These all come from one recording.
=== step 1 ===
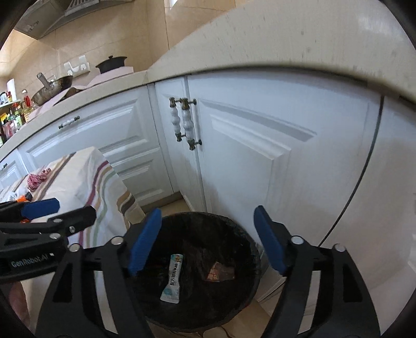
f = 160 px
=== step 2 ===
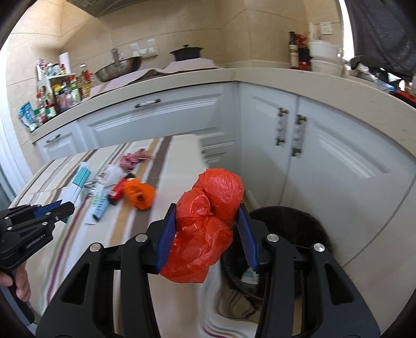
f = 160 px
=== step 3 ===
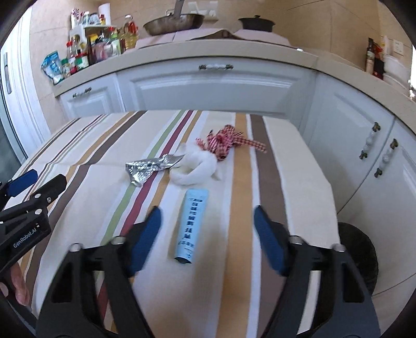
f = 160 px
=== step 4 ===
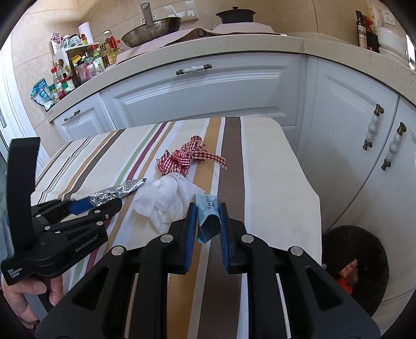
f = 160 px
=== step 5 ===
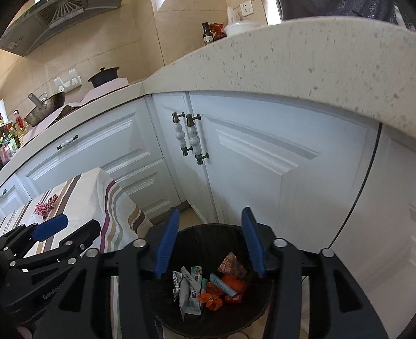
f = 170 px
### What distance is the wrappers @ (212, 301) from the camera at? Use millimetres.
Its depth is about 280 millimetres.

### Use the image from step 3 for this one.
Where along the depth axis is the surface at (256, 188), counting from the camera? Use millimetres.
The camera is 182 millimetres from the surface at (256, 188).

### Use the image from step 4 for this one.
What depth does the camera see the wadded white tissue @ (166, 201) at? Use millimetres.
Its depth is about 148 millimetres.

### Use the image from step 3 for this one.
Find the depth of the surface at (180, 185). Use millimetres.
Maybe 189 millimetres.

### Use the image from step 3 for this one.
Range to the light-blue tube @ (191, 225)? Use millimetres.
Close to 137 millimetres.

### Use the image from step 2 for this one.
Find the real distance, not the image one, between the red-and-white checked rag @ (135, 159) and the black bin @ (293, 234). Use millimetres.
Approximately 470 millimetres.

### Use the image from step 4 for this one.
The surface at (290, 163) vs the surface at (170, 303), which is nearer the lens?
The surface at (170, 303) is nearer.

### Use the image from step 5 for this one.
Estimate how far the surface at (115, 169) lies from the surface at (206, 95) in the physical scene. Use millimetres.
Estimated: 614 millimetres.

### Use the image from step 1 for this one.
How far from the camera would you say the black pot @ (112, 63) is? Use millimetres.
The camera is 640 millimetres from the black pot @ (112, 63).

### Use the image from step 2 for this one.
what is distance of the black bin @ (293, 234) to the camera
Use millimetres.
The camera is 394 millimetres from the black bin @ (293, 234).

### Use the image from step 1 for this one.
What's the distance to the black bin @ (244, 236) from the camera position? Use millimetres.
Approximately 290 millimetres.

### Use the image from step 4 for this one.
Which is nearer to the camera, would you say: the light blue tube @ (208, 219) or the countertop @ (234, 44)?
Going with the light blue tube.

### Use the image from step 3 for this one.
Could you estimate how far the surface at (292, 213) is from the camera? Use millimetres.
Estimated at 153 millimetres.

